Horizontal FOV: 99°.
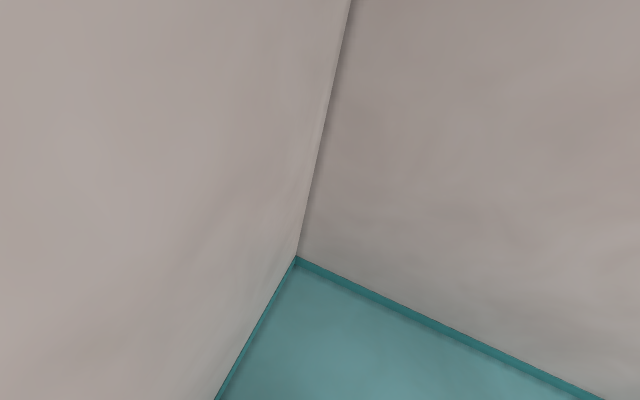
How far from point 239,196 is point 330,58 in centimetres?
51.6

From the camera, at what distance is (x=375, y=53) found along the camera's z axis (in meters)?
0.857

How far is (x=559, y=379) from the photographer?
1567 mm

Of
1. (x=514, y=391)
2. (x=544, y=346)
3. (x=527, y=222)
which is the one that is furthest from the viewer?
(x=514, y=391)

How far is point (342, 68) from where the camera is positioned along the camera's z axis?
0.924m

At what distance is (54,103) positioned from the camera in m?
0.219

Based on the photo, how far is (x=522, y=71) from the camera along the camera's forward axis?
74.8 centimetres

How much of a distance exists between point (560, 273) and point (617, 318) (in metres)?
0.337

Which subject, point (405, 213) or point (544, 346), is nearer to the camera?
point (405, 213)

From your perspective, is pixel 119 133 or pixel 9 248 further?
pixel 119 133

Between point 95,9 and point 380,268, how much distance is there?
1.528 meters

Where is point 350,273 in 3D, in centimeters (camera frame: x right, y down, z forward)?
(18.9, 45.5, 169.8)

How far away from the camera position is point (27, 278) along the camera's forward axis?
0.834 ft

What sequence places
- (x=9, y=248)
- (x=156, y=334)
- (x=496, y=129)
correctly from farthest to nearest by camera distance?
(x=496, y=129) > (x=156, y=334) > (x=9, y=248)

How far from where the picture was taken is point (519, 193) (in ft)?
3.177

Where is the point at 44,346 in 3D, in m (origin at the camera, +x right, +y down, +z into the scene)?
(-0.302, 0.160, 0.301)

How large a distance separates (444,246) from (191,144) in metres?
1.188

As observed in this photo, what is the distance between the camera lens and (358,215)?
52.95 inches

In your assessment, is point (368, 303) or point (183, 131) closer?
point (183, 131)

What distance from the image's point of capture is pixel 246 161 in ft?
1.903

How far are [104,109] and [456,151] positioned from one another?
0.978 metres

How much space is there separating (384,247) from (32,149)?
1361mm

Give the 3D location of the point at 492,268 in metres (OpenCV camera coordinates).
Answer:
(0.777, 0.309, 1.237)
